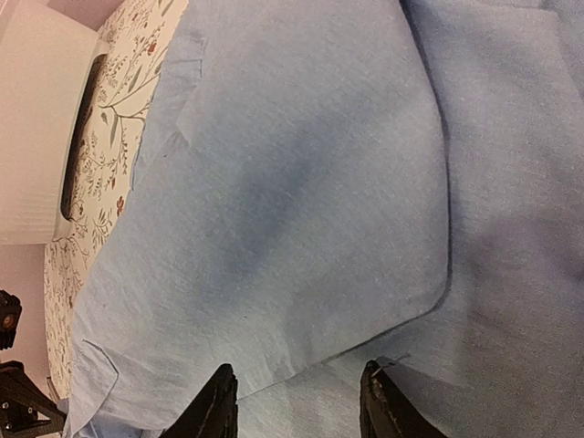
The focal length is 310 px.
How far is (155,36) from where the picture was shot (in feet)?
0.794

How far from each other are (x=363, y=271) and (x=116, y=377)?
0.542 feet

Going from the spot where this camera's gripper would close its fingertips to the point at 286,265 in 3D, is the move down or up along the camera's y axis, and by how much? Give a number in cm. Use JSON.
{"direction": "up", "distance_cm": 3.3}

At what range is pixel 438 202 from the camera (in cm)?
9.3

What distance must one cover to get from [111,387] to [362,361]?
0.523 ft

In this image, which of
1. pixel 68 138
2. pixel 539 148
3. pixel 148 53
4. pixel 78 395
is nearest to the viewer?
pixel 539 148

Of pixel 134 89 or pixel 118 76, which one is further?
pixel 118 76

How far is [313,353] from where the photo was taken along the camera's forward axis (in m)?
0.115

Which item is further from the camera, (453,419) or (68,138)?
(68,138)

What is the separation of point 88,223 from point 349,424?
31.5cm

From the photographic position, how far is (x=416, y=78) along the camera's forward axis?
0.311ft

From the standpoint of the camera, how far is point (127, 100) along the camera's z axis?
0.835 feet

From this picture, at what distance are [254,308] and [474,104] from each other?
0.390 feet

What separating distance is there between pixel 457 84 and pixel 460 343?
0.286 feet

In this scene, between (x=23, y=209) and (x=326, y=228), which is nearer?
(x=326, y=228)

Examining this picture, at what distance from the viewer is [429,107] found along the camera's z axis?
94mm

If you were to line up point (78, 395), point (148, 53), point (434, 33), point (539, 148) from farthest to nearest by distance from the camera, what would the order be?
point (148, 53), point (78, 395), point (434, 33), point (539, 148)

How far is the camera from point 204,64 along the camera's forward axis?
169mm

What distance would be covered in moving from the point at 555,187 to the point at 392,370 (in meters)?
0.081

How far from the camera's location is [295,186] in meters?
0.122

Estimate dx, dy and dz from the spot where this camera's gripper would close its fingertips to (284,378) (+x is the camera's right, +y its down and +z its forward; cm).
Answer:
(-0.5, 1.7, 2.8)

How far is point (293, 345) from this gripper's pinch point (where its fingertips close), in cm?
2.7

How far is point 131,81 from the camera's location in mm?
258

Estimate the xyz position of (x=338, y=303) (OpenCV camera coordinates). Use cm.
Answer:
(1.6, 3.2, 11.1)

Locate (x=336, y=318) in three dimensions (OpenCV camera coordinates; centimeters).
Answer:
(1.6, 3.7, 11.1)

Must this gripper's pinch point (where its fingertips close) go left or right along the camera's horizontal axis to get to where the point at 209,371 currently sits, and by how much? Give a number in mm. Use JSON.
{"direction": "left", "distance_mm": 45}

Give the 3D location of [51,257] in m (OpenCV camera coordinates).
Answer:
(-0.406, 0.068, 0.410)
